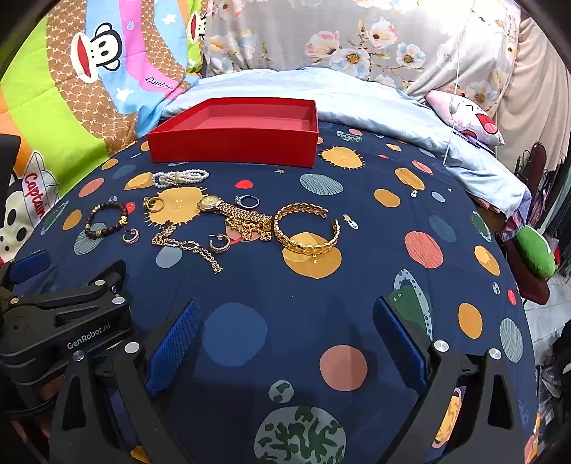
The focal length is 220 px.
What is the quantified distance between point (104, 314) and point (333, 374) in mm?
128

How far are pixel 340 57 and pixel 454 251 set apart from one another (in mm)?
1180

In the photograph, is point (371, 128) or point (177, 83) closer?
point (371, 128)

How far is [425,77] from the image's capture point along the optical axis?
2.492 feet

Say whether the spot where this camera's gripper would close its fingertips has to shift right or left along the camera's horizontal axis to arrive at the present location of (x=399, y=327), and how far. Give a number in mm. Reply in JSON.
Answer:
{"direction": "right", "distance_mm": 48}

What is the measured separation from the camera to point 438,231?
208mm

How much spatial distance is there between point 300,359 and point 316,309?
36 millimetres

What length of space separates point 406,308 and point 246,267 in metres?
0.125

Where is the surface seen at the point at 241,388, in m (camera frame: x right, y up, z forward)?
(-0.026, -0.083, 0.102)

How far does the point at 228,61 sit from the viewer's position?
0.917 meters

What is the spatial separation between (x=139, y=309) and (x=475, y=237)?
0.364 meters

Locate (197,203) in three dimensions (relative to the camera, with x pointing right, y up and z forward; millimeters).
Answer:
(-89, 37, 206)

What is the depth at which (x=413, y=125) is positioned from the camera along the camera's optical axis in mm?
465

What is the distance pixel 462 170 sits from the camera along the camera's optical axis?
0.418 meters

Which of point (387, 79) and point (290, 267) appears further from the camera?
point (387, 79)

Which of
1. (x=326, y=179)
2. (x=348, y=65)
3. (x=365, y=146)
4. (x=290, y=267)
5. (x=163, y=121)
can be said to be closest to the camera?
(x=290, y=267)

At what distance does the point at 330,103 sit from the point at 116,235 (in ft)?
1.750

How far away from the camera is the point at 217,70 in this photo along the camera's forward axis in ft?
3.070

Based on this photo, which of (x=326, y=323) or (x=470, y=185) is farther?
(x=470, y=185)

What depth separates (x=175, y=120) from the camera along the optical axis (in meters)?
0.303

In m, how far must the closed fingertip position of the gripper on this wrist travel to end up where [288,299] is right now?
0.017

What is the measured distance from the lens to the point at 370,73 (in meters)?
0.880

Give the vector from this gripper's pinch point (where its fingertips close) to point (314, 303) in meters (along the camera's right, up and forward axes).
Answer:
(0.018, -0.006, 0.016)

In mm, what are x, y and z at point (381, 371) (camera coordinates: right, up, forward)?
(59, -82, 111)

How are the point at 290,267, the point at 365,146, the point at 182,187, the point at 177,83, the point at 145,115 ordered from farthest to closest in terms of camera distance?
the point at 177,83, the point at 145,115, the point at 365,146, the point at 182,187, the point at 290,267

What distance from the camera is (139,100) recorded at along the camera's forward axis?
14.78 inches

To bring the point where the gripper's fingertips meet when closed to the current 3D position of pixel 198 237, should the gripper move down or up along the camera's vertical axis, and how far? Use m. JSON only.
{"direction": "up", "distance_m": 0.039}
